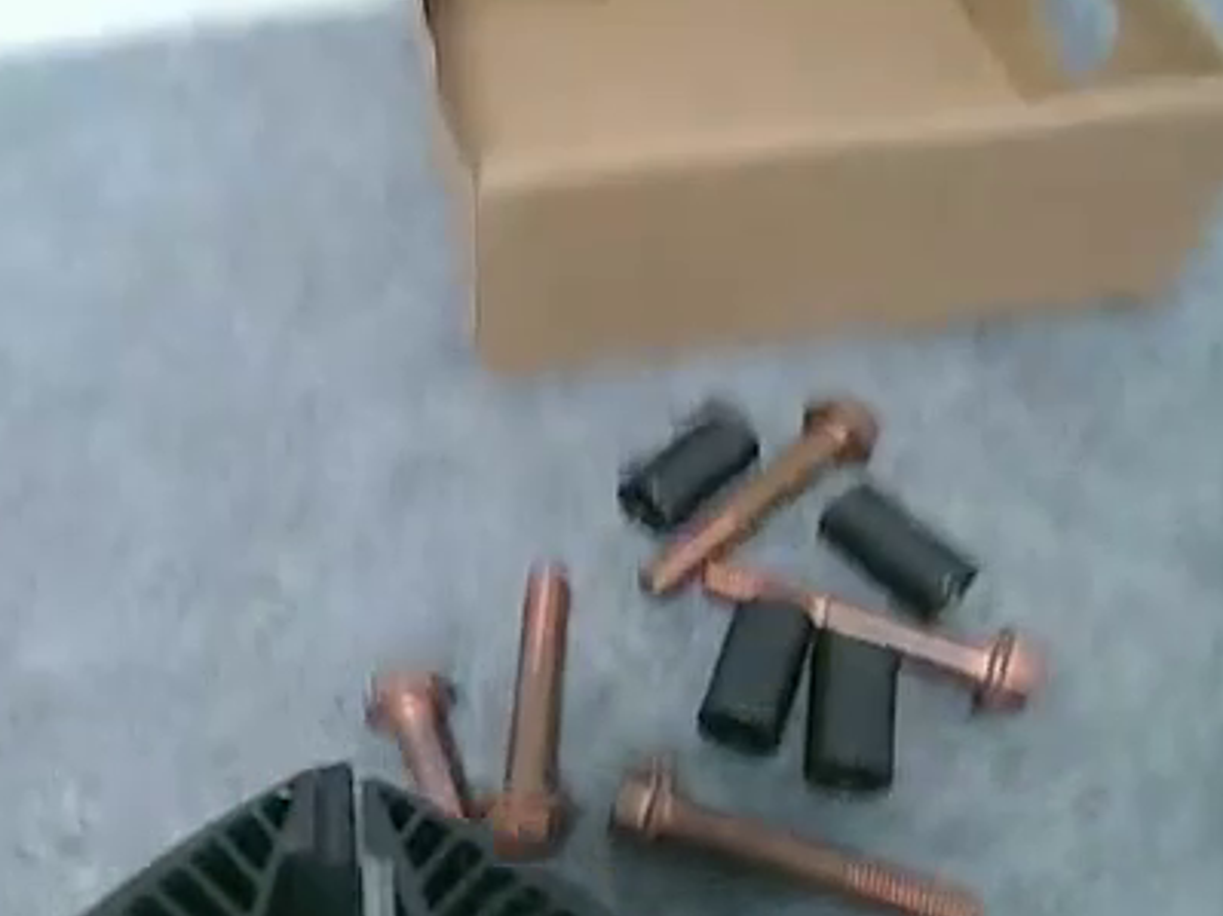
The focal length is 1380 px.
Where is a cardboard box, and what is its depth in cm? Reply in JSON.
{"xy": [761, 96], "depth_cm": 44.0}
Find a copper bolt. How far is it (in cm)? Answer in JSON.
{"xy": [651, 810], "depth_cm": 28.1}
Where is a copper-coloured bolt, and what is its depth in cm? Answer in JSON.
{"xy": [844, 433], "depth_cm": 34.2}
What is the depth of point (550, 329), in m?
0.360
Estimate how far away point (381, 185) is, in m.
0.425
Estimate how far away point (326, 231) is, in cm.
41.3
